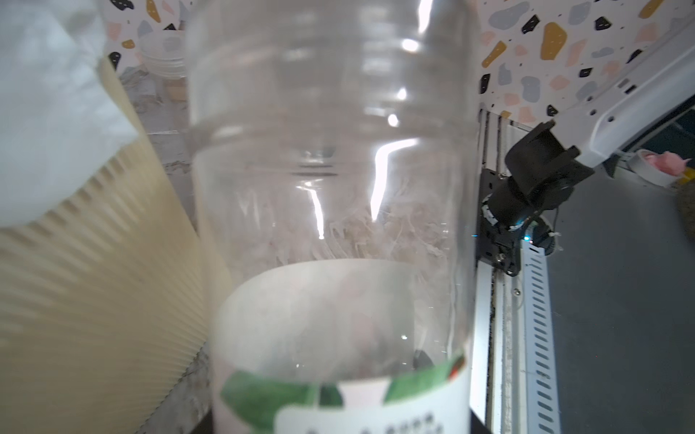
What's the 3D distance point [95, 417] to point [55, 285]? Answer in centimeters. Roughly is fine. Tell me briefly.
About 12 cm.
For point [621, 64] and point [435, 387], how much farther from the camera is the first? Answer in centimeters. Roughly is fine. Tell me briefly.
Roughly 39 cm.
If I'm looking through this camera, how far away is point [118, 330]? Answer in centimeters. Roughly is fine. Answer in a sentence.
The depth is 15 cm.
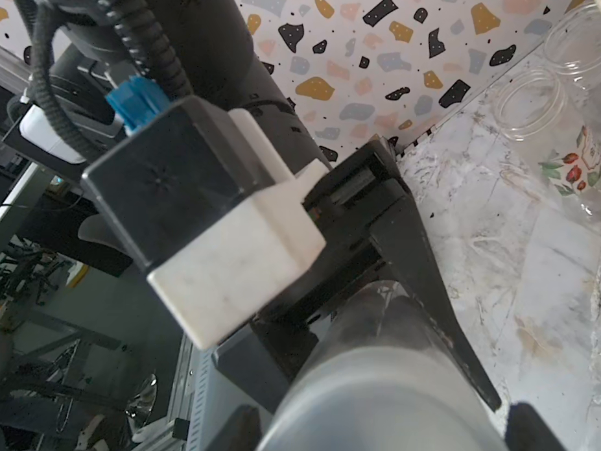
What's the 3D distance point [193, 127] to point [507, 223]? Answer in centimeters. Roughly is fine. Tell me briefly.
About 48 cm.
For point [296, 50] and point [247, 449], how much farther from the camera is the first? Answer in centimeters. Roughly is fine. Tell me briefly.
Roughly 59 cm.
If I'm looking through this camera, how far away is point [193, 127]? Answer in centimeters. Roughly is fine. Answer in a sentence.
The depth is 9 cm.
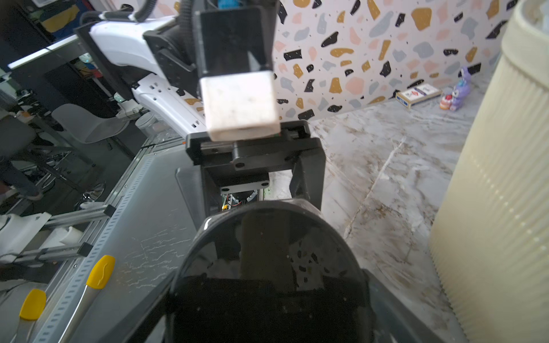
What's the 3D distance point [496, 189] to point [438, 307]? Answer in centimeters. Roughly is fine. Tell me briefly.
About 20 cm.
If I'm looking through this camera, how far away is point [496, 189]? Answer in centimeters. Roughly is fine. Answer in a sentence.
The depth is 16 cm.
